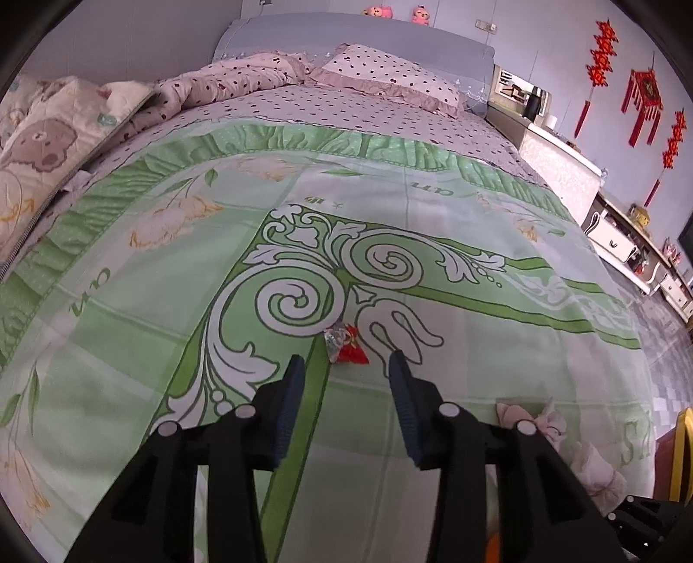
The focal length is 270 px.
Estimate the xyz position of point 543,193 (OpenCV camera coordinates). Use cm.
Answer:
(43.0, -22.3, 43.3)

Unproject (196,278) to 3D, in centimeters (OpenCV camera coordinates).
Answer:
(-12.6, -1.4, 20.0)

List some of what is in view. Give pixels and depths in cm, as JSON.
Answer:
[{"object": "green bedspread", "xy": [498, 347], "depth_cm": 19.1}]

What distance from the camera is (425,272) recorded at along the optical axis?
0.780ft

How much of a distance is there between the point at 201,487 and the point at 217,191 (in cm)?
31.6

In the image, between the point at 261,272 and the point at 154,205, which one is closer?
the point at 261,272

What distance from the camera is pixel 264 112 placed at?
1.873 ft

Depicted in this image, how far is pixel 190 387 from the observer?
0.143 metres

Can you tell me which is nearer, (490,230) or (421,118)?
(490,230)

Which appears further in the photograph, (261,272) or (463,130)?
(463,130)

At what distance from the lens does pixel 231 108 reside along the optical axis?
0.592 m

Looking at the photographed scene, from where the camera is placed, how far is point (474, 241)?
28.2 centimetres

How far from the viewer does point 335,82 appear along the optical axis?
1022 millimetres

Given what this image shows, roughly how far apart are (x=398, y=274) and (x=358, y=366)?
96 mm

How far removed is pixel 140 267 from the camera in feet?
0.643

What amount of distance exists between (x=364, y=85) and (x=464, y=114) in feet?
1.875

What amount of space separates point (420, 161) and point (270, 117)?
396mm

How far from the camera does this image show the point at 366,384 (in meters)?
0.164
